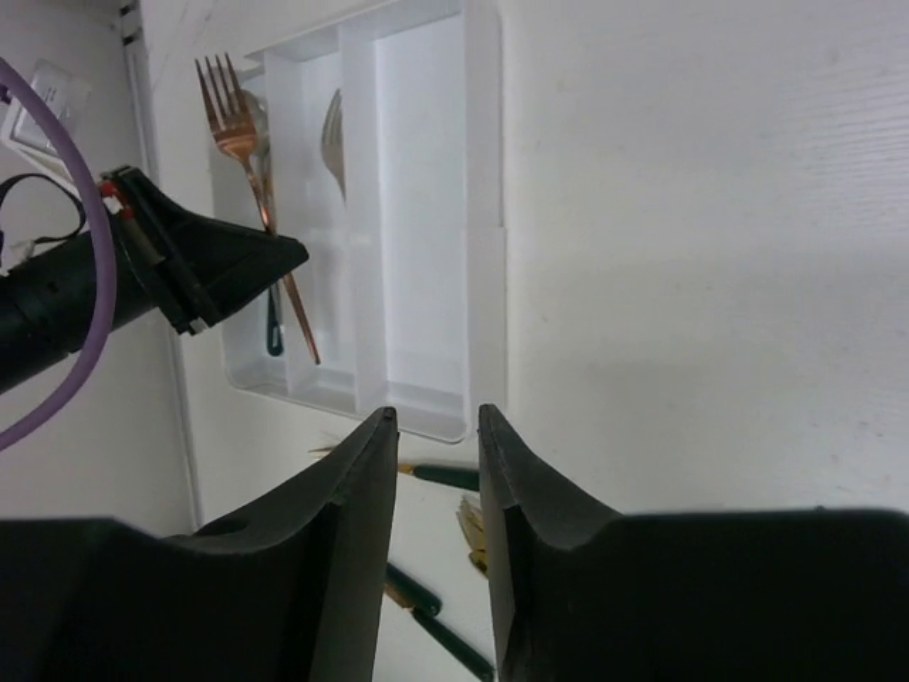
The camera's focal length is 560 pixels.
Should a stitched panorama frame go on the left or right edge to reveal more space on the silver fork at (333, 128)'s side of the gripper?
left

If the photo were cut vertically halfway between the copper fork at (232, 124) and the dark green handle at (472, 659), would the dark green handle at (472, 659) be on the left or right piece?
right

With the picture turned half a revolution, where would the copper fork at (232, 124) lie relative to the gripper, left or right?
right

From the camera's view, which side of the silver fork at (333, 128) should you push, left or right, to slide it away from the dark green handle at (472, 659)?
right

